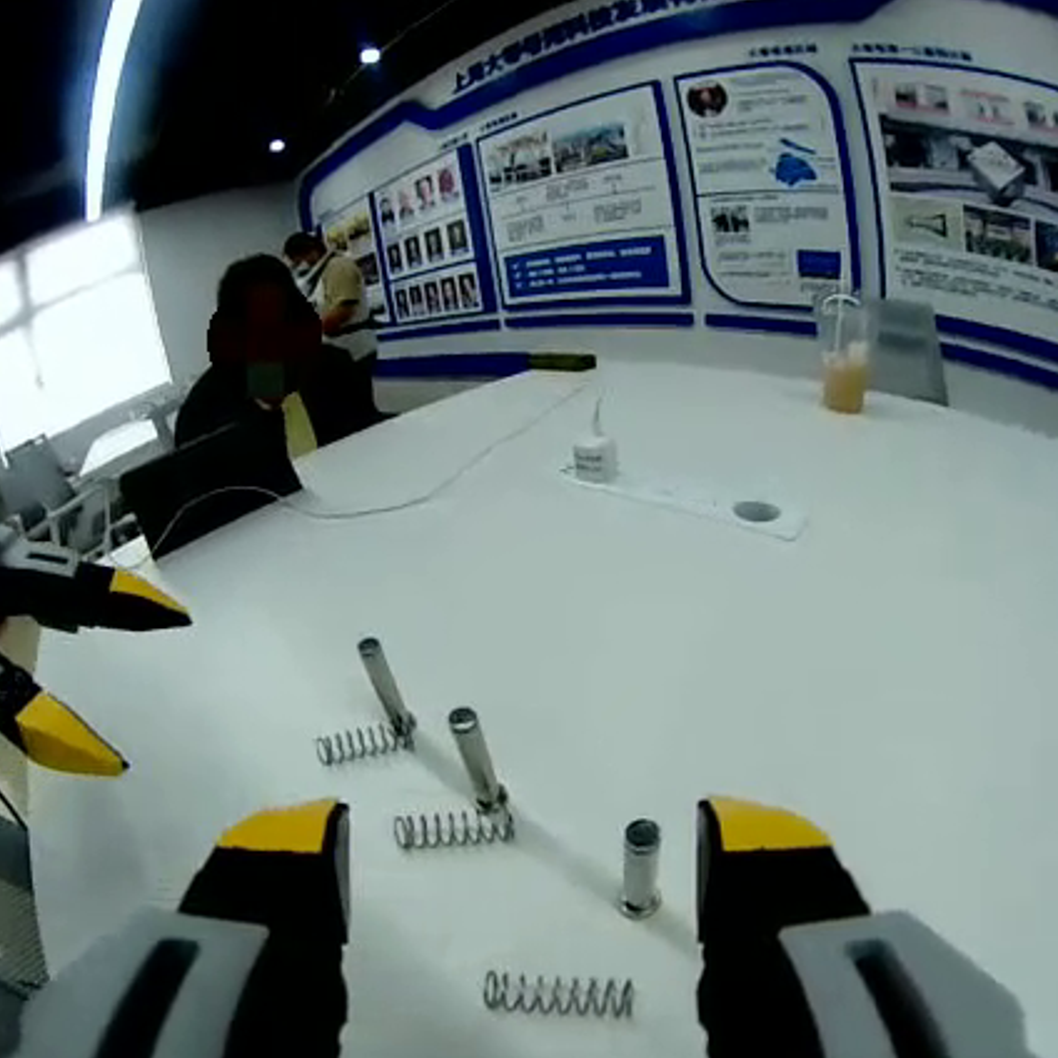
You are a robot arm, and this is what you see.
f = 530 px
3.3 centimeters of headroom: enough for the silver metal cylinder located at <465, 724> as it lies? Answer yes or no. No
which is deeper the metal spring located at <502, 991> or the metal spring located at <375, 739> The metal spring located at <375, 739>
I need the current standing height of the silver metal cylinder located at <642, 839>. 5.8 centimeters
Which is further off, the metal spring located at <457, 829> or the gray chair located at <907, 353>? The gray chair
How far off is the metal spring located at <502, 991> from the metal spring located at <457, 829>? 8.2 centimeters
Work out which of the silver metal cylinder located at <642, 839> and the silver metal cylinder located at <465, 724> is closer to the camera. The silver metal cylinder located at <642, 839>
